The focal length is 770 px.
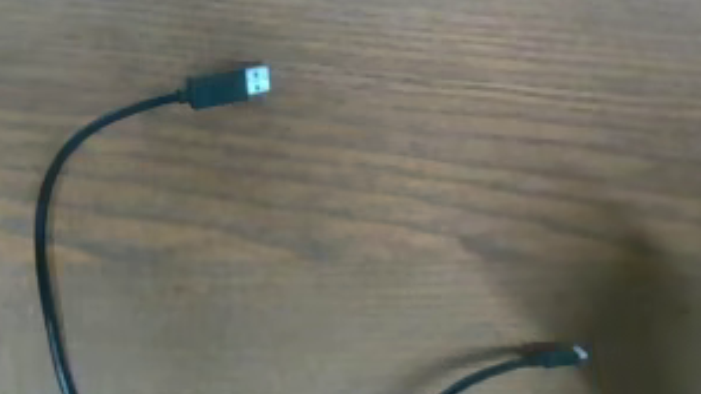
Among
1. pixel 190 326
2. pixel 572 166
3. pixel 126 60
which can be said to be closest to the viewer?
pixel 190 326

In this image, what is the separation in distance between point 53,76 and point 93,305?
109 mm

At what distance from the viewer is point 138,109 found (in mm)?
354

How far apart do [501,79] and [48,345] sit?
255mm

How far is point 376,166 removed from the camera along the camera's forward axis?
1.224ft

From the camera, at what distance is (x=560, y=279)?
14.82 inches

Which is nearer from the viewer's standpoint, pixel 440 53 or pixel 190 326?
pixel 190 326

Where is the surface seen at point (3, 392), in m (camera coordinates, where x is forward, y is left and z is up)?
(0.300, 0.143, -0.080)

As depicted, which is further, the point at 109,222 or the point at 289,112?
the point at 289,112

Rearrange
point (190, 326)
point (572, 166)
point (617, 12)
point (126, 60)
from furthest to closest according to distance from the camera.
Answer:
point (617, 12) > point (572, 166) > point (126, 60) > point (190, 326)

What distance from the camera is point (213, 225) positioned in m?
0.34

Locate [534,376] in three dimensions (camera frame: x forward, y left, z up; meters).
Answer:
(0.357, -0.085, -0.084)

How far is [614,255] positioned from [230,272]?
0.624ft

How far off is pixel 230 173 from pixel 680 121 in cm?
24.0

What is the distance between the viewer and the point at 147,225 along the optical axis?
0.34 metres

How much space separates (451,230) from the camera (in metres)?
0.37

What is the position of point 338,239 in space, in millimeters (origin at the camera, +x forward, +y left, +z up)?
(357, 6, -20)

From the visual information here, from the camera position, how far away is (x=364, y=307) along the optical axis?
13.73 inches

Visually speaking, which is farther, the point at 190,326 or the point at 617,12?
the point at 617,12

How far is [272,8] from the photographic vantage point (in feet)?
1.27

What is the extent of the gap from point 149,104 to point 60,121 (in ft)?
0.13

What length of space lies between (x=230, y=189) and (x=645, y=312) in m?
0.21

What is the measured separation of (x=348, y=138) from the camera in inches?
14.75
